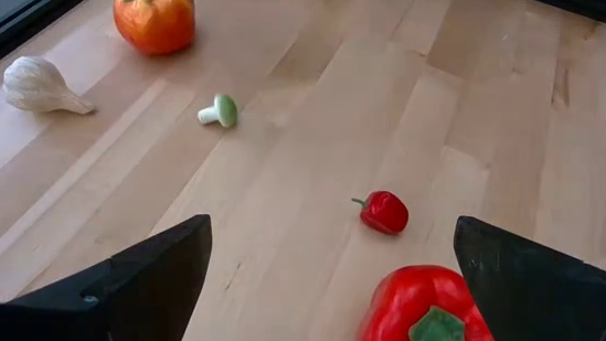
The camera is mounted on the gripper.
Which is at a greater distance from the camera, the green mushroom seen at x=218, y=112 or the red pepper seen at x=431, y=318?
The green mushroom is deeper.
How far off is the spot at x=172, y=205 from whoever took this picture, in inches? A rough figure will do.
Looks like 11 inches.
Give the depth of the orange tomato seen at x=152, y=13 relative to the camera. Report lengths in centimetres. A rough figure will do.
About 33 centimetres.
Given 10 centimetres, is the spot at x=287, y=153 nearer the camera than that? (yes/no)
no
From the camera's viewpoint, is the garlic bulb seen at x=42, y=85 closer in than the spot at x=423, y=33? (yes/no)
yes
